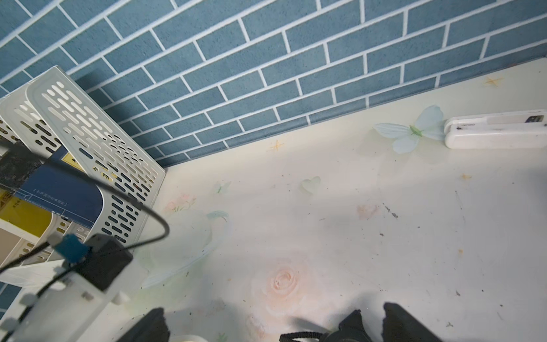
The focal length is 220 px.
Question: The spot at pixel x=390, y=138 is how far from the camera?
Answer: 39.1 centimetres.

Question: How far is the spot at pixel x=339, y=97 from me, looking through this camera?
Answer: 47.9 centimetres.

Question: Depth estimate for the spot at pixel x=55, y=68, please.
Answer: 38.3 centimetres.

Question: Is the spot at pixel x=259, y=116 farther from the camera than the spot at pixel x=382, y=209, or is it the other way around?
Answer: The spot at pixel x=259, y=116.

